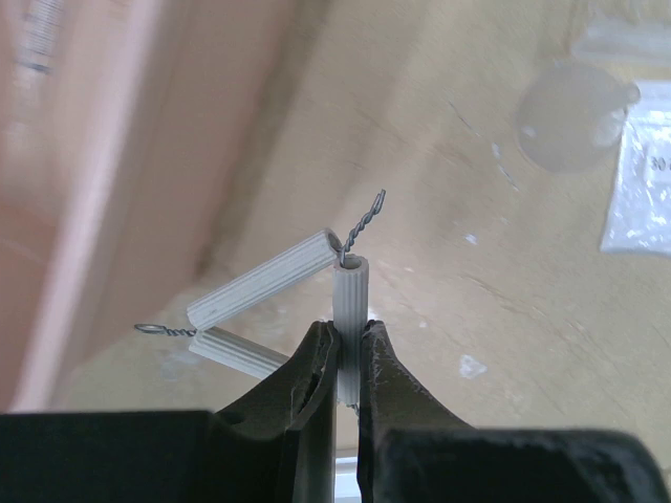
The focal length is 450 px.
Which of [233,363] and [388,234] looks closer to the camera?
[233,363]

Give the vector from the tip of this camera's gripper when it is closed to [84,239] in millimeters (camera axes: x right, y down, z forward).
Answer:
(-95, -31, 19)

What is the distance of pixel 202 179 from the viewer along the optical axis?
0.836ft

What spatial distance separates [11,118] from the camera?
0.33 meters

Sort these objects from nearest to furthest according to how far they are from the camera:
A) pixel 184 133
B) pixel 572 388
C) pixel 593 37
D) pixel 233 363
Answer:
pixel 233 363 → pixel 184 133 → pixel 593 37 → pixel 572 388

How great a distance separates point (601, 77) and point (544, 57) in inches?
1.29

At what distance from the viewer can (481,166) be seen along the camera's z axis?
0.26 m

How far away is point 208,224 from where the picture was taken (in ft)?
0.98

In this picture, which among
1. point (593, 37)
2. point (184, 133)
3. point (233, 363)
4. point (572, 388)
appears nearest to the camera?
point (233, 363)

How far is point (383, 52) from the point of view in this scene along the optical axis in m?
0.27

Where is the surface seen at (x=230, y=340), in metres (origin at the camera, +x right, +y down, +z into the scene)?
(-0.034, 0.029, 0.150)

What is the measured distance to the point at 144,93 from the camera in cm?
15.5

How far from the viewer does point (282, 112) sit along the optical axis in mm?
288

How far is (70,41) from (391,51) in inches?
8.25

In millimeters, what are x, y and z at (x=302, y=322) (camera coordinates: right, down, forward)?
(-22, 49, 313)

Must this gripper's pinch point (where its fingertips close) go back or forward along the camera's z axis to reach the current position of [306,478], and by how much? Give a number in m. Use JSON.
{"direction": "back", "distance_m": 0.091}

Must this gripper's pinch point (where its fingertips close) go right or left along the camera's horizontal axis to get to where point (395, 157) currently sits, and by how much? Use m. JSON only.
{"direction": "right", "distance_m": 0.031}

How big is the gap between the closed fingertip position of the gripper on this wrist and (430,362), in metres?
0.16

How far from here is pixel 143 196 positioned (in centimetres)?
19.6

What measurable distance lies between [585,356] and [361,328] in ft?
0.67

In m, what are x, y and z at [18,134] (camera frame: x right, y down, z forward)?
(-0.219, -0.081, 0.333)

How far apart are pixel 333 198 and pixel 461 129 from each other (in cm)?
8.9

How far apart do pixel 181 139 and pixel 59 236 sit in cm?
17.9

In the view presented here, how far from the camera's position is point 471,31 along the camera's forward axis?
24.9 centimetres

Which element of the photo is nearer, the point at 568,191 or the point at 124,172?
the point at 124,172

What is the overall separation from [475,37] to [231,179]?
6.86 inches
